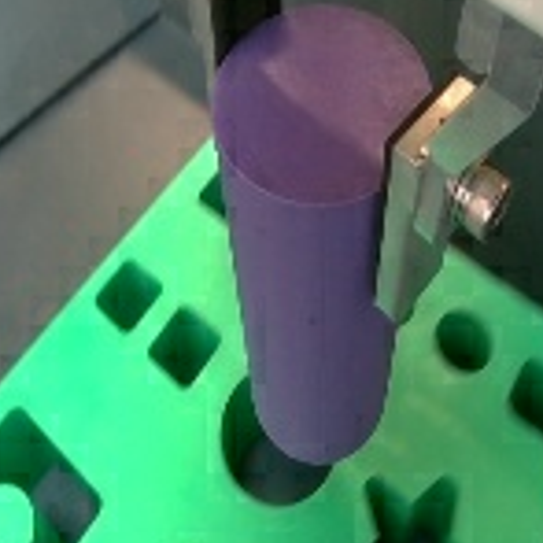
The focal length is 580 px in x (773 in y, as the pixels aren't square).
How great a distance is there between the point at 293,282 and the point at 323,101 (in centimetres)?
3.1

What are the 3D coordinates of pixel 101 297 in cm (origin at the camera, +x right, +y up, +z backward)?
(-8.6, -1.0, -29.4)

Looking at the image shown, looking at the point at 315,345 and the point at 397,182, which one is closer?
the point at 397,182

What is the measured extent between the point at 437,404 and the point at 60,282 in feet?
0.770

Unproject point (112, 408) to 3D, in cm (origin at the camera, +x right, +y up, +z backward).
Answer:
(-7.2, -4.7, -26.0)

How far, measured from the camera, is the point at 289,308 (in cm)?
14.0

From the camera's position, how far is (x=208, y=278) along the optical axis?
0.953 ft

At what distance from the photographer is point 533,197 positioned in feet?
0.984

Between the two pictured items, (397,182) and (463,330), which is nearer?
(397,182)

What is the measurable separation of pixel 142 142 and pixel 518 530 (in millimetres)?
308

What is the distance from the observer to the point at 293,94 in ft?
0.431

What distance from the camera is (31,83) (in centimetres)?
43.4

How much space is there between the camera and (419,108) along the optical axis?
0.378ft

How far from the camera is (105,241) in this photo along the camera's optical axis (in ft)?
1.225

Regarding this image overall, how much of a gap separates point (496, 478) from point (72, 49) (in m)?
0.377

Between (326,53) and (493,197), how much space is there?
1.98 inches

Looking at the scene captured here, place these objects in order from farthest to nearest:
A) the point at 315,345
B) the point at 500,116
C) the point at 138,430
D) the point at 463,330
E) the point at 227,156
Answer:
the point at 463,330, the point at 138,430, the point at 315,345, the point at 227,156, the point at 500,116

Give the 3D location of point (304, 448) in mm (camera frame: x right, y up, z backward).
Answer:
(11, -42, -181)

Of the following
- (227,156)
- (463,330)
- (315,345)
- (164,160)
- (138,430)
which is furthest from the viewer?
(164,160)

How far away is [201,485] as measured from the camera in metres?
0.240

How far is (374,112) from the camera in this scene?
0.417 feet

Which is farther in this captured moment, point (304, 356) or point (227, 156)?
point (304, 356)

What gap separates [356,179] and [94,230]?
0.954ft
